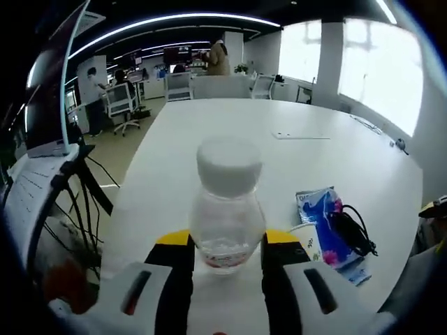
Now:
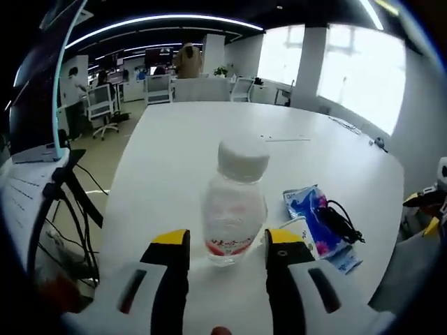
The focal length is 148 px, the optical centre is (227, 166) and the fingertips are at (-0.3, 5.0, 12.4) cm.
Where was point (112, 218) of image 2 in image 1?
[121, 213]
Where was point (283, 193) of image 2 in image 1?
[296, 194]
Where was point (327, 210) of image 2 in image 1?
[341, 216]
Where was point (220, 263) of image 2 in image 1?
[220, 272]
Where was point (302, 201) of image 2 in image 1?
[315, 204]
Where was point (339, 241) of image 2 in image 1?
[350, 252]
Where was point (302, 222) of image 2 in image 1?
[310, 229]
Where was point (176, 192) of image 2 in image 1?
[186, 190]
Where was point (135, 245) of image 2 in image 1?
[144, 239]
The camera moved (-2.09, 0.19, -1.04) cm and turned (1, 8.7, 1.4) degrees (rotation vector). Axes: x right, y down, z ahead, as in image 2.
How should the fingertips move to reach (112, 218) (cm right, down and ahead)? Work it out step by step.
Match in image 1: (121, 213)
Lens distortion: too large to triangulate
Depth by eye ≈ 19.7 cm
Right of the camera ≈ -21.1 cm
Down from the camera ≈ 9.6 cm
Offset = (right, down, depth) - fingertips = (-21.1, 9.6, 19.7) - (-0.3, 5.0, 12.4) = (-20.8, 4.6, 7.3) cm
Between the fingers? no
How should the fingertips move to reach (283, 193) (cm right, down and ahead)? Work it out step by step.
Match in image 1: (296, 194)
Lens distortion: too large to triangulate
Depth by eye ≈ 27.5 cm
Right of the camera ≈ 11.1 cm
Down from the camera ≈ 5.4 cm
Offset = (right, down, depth) - fingertips = (11.1, 5.4, 27.5) - (-0.3, 5.0, 12.4) = (11.4, 0.4, 15.1) cm
Between the fingers? no
